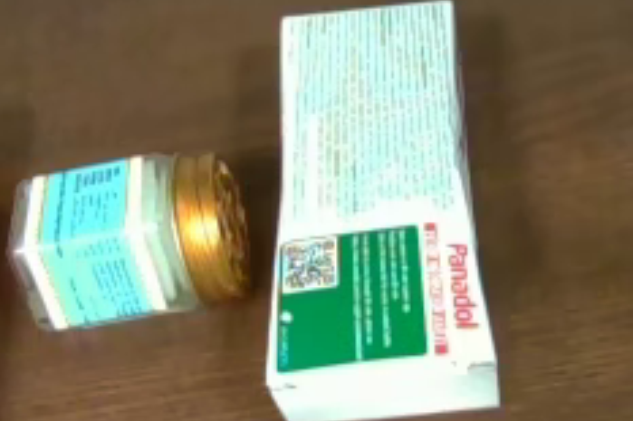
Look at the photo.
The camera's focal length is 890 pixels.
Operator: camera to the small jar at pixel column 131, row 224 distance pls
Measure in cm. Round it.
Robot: 21cm
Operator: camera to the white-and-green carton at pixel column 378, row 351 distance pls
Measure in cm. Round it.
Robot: 20cm
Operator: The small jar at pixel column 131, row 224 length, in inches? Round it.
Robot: 2in
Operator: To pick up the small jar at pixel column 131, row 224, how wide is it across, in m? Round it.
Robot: 0.04m
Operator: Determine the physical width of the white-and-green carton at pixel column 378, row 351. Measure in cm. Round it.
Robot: 5cm
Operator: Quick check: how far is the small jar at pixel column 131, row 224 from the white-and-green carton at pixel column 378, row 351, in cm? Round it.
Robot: 7cm
